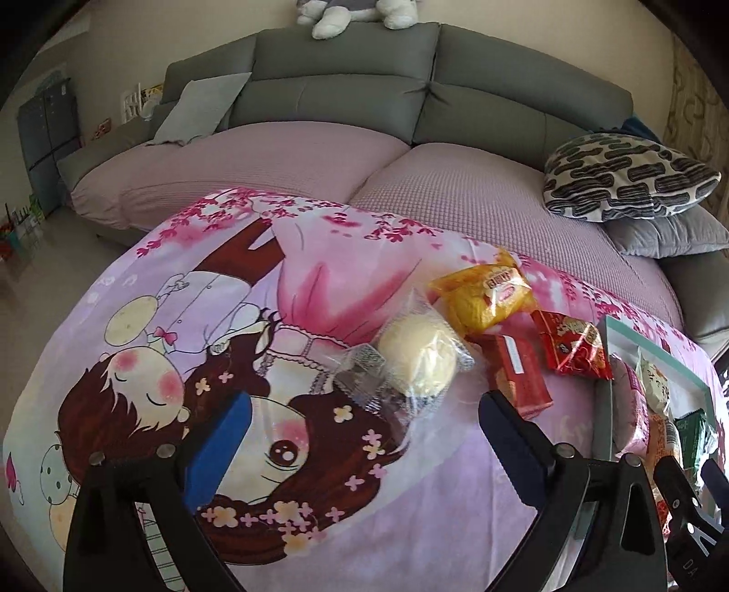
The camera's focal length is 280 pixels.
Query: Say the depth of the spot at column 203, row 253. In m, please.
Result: 0.269 meters.
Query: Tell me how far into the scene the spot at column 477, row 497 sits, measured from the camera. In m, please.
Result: 0.145 meters.
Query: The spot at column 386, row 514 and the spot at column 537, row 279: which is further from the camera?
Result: The spot at column 537, row 279.
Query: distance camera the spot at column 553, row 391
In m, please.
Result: 0.196 meters.
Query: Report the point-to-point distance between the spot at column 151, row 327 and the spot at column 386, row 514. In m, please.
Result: 0.242 meters.
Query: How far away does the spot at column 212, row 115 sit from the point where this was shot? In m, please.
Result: 0.786 meters.
